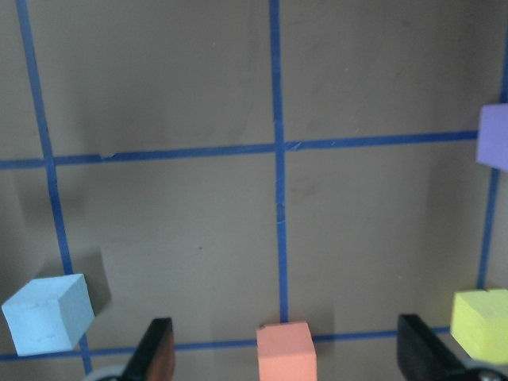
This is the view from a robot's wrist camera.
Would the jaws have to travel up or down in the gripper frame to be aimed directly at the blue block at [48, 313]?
Move down.
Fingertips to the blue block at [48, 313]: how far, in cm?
I'd put it at 30.4 centimetres.
